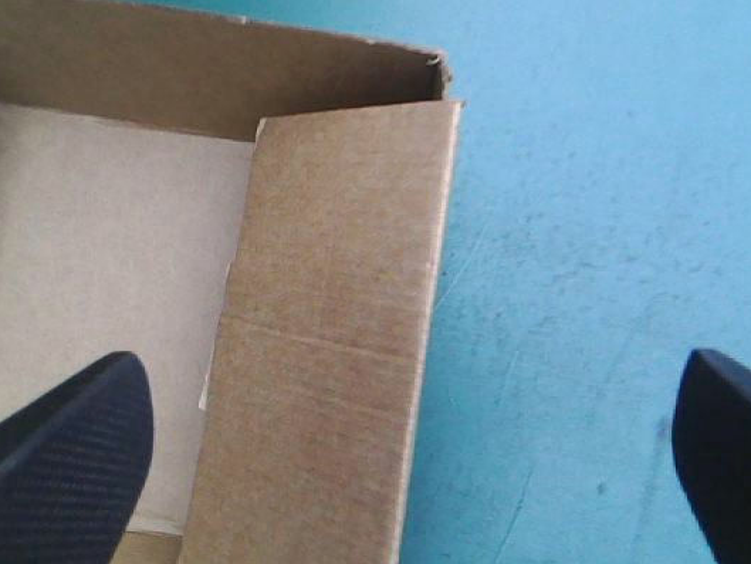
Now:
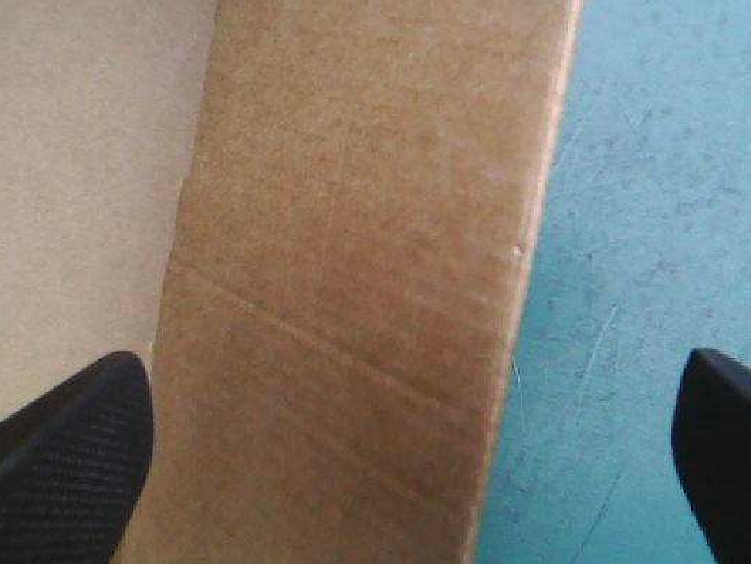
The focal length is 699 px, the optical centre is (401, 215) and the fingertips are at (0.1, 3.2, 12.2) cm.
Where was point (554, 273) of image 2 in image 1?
[474, 328]
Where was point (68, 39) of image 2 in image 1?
[134, 183]
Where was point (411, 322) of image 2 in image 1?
[375, 316]
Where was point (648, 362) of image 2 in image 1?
[542, 389]
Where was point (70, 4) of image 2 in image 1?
[135, 161]
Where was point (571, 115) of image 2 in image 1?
[478, 219]
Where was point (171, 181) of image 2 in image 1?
[206, 276]
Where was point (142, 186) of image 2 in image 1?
[184, 283]
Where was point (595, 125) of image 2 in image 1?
[495, 225]
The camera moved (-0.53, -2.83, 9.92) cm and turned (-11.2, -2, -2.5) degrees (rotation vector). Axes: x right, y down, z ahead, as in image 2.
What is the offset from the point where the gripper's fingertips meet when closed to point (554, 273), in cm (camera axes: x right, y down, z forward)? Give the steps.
Same point in image 1: (474, 328)
Lens distortion: small
Corrected for the turn = (474, 328) rotated by (11.2, 2, 2.5) degrees = (496, 194)
Shift in y = 194 − 273 = -79 px
Pixels from centre = 194 − 215 = -21 px
Depth = (focal length × move down − pixels from centre × move ahead) / shift = (699 × (-2.83) − (-21) × 9.92) / (-79) = (-1978.17 − (-208.32)) / (-79) = -1769.85 / (-79) = 22.4 cm
Right of the camera = (x − centre x) × depth / focal length = (554 − 401) × 22.4 / 699 = 4.9 cm
Down from the camera = (y − centre y) × depth / focal length = (273 − 215) × 22.4 / 699 = 1.9 cm
From the fingertips = (right, down, depth) − fingertips = (4.9, 1.9, 22.4) − (0.1, 3.2, 12.2) = (4.8, -1.3, 10.2) cm
Between the fingers? no
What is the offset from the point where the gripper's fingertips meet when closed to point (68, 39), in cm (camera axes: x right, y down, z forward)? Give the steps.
Same point in image 1: (134, 183)
Lens distortion: small
Corrected for the turn = (134, 183) rotated by (11.2, 2, 2.5) degrees = (159, 33)
Shift in x = 159 − 68 = 91 px
Pixels from centre = 159 − 401 = -242 px
Depth = (focal length × move right − pixels from centre × move ahead) / shift = (699 × (-0.53) − (-242) × 9.92) / 91 = (-370.47 − (-2400.64)) / 91 = 2030.17 / 91 = 22.3 cm
Right of the camera = (x − centre x) × depth / focal length = (68 − 401) × 22.3 / 699 = -10.6 cm
Down from the camera = (y − centre y) × depth / focal length = (39 − 215) × 22.3 / 699 = -5.6 cm
From the fingertips = (right, down, depth) − fingertips = (-10.6, -5.6, 22.3) − (0.1, 3.2, 12.2) = (-10.7, -8.8, 10.1) cm
Between the fingers? no
